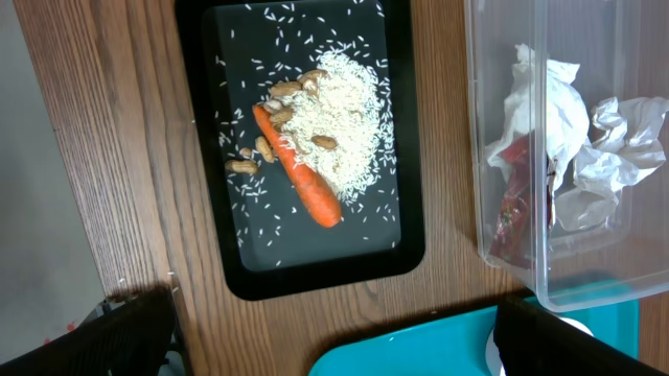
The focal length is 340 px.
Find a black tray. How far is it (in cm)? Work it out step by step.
Position in the image: (317, 257)
Edges: (201, 151), (417, 136)
Apparent size = sqrt((417 - 201)**2 + (151 - 136)**2) = 217 px
Real size ~ 20.5 cm
Distance = focal length * real size / apparent size = 340 * 20.5 / 217 = 32.1 cm
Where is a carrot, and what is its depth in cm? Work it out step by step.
Position in the image: (319, 200)
Edges: (259, 106), (335, 224)
Apparent size = sqrt((335 - 259)**2 + (224 - 106)**2) = 140 px
Real size ~ 12.6 cm
Distance = focal length * real size / apparent size = 340 * 12.6 / 140 = 30.6 cm
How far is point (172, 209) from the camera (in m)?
0.31
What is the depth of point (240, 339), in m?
0.35
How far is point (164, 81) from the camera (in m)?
0.29
